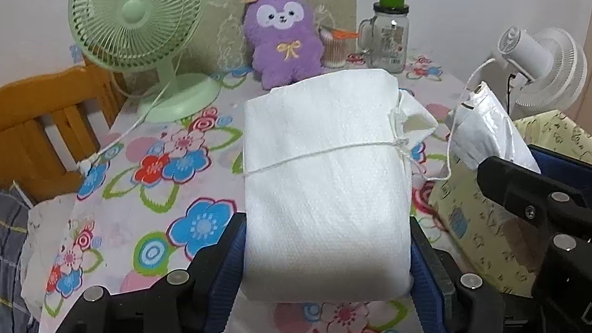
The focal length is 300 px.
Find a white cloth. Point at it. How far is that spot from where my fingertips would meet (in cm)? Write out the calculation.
Where the fingertips would meet: pixel (321, 220), depth ≈ 13.1 cm
White cloth: pixel (331, 142), depth ≈ 10.5 cm
Ahead = object depth − fingertip depth = 10.5 − 13.1 = -2.6 cm
Right of the fingertips ≈ 0.3 cm
Down from the fingertips ≈ -3.4 cm
Distance = √(ahead² + right² + down²) = √((-2.6)² + 0.3² + (-3.4)²) = 4.3 cm
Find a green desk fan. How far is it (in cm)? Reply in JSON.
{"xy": [136, 9], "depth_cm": 32.6}
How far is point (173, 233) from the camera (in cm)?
29.5
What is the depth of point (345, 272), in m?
0.094
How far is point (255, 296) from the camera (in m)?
0.100
